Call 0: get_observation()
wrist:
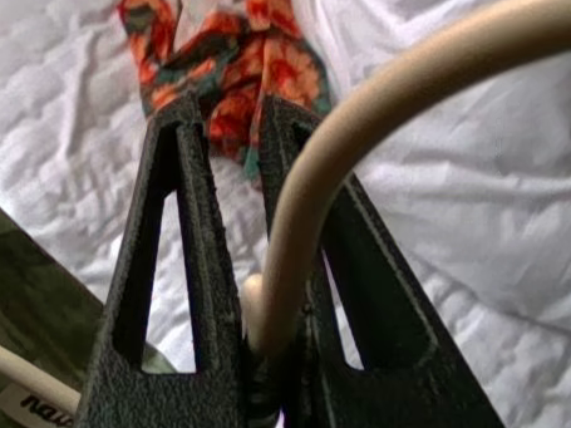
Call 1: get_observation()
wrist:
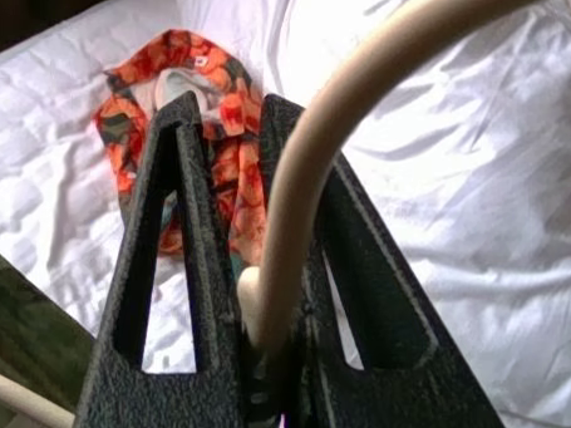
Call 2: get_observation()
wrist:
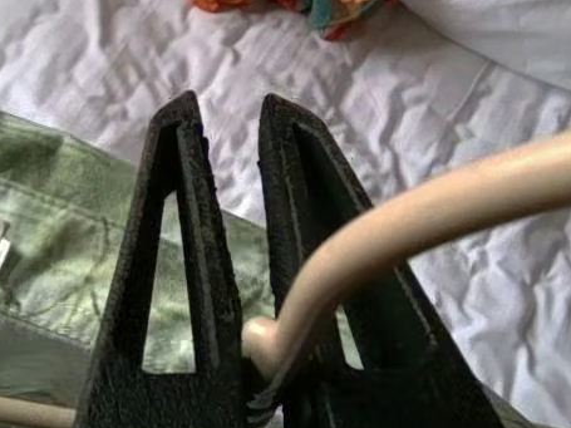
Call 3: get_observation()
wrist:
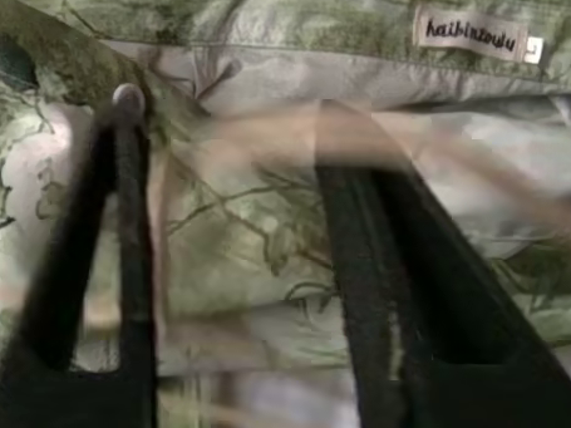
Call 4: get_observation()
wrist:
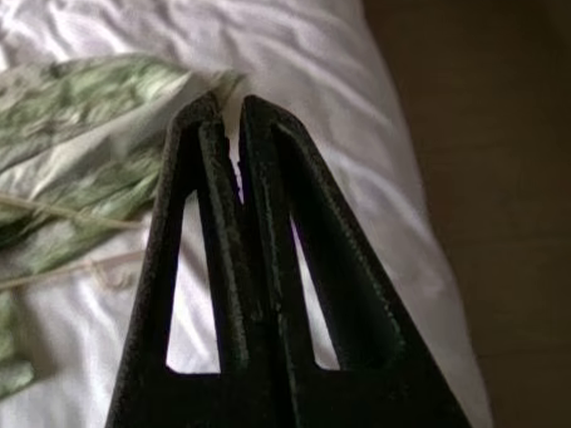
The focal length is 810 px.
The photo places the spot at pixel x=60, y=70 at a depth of 794 millimetres.
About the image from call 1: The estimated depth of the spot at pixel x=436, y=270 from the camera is 992 millimetres.
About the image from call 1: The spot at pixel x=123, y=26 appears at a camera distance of 1326 millimetres.
